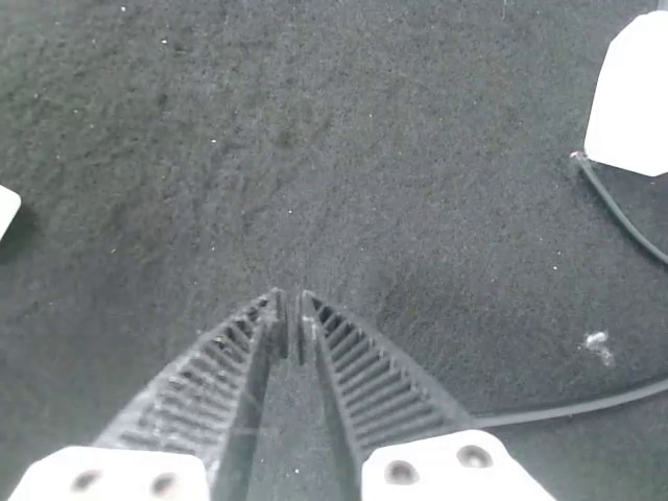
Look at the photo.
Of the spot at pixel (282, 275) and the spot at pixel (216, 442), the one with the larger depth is the spot at pixel (282, 275).
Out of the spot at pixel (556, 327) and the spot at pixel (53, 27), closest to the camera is the spot at pixel (556, 327).
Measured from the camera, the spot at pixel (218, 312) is 16.7 cm away.
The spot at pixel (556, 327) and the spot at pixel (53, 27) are 22.0 cm apart.
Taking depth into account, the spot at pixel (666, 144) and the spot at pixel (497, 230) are 6.2 cm apart.
